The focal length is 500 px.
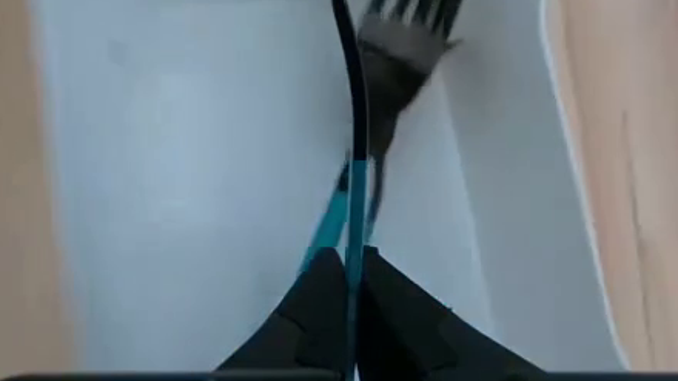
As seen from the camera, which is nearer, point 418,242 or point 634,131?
point 418,242

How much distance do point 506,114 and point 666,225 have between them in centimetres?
11.4

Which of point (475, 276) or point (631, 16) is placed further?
point (631, 16)

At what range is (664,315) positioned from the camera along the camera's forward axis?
0.745ft

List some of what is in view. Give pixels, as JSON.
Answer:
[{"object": "blue-handled fork", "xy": [359, 96]}]

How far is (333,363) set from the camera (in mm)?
61

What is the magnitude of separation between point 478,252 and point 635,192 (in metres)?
0.09

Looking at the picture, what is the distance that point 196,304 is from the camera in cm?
17.2

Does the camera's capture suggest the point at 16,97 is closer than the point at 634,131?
Yes

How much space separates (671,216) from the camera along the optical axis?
0.772ft

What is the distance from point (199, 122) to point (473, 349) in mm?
141

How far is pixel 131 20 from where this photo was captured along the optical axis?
0.18m

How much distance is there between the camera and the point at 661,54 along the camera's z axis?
24.8 centimetres

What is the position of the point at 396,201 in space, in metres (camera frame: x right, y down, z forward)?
(0.022, 0.004, 0.196)

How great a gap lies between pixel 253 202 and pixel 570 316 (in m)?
0.11

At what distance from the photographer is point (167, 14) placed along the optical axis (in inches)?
7.23

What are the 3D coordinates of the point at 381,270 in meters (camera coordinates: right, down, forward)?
(0.008, 0.015, 0.094)

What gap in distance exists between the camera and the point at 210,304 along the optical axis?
173mm
